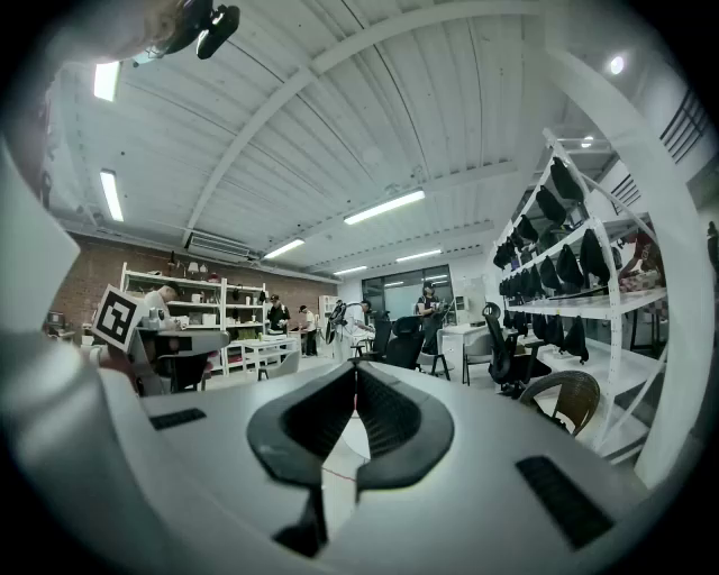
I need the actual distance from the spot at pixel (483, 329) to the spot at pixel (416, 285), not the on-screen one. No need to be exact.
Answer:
2.5 meters
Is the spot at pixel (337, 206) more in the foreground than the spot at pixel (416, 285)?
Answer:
yes
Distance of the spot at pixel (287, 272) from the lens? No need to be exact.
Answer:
4.8 meters
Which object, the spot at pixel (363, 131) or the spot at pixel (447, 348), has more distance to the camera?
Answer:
the spot at pixel (447, 348)
